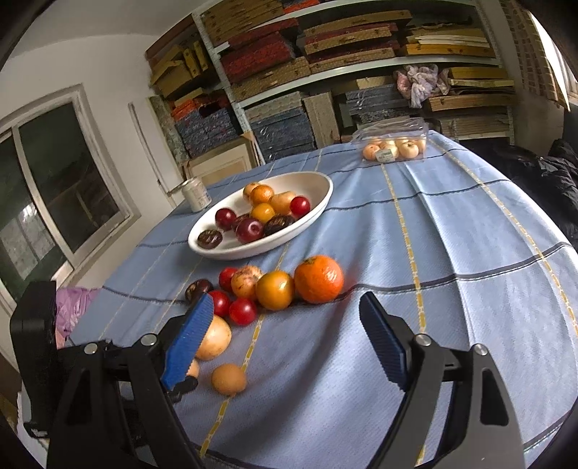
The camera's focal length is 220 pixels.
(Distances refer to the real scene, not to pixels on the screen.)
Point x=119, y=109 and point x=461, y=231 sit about 189 cm from each other.
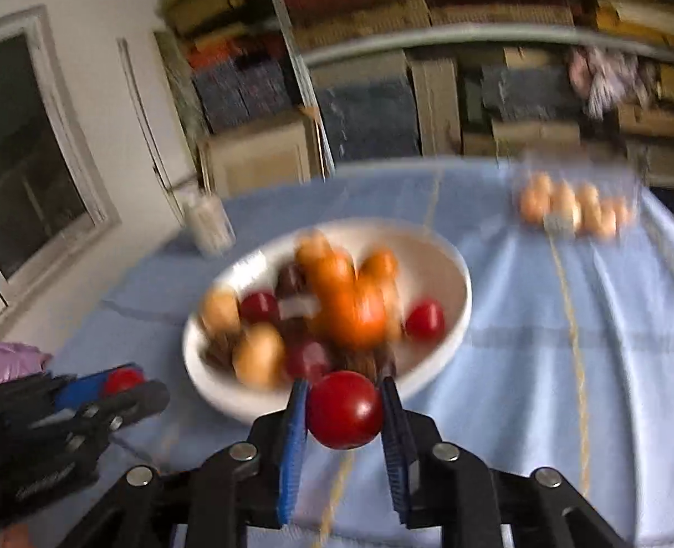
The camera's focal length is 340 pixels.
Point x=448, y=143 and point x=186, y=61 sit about 134 cm from each other.
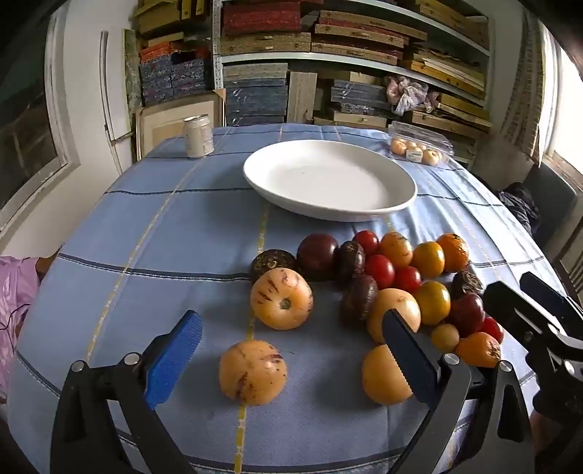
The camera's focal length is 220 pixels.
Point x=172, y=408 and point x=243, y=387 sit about 7 cm from each other.
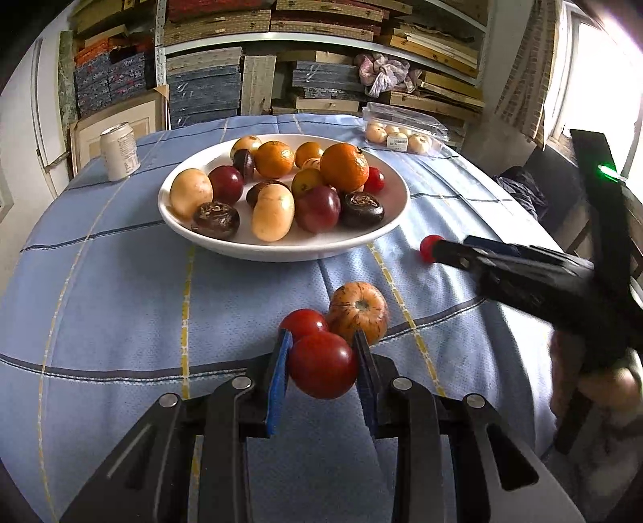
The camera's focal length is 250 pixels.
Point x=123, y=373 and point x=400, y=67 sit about 157 cm from each other.
